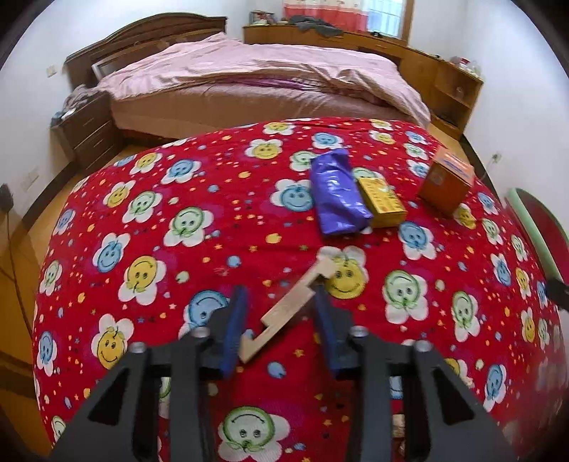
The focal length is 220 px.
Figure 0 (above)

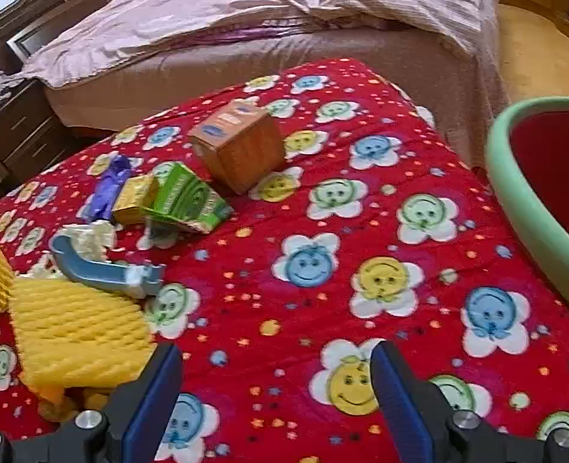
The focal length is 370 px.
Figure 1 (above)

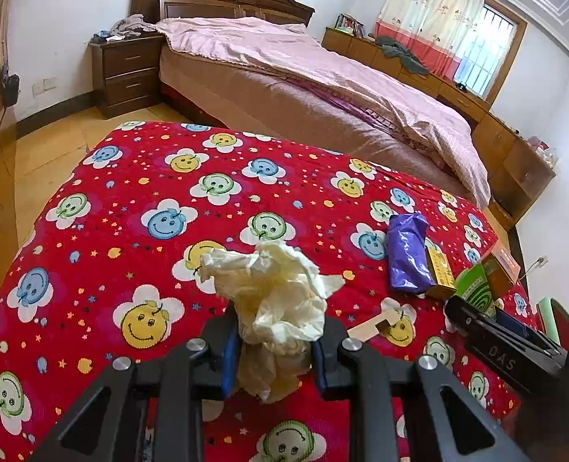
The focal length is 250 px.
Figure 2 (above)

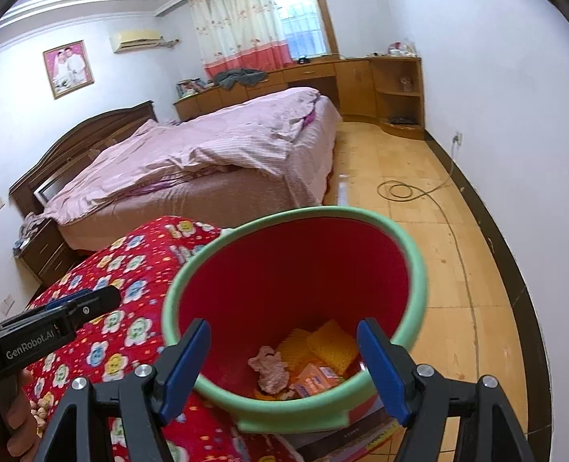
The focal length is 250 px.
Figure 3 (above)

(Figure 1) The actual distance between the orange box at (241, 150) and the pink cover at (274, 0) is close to 803 millimetres.
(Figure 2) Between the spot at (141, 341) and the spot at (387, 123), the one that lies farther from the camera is the spot at (387, 123).
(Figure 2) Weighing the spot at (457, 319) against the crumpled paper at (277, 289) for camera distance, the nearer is the crumpled paper at (277, 289).
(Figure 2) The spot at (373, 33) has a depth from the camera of 2503 millimetres.
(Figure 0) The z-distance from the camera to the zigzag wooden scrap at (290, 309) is 108 millimetres.
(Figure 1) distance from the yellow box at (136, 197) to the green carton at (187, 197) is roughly 43 millimetres
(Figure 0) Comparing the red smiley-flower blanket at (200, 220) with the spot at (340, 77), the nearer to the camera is the red smiley-flower blanket at (200, 220).
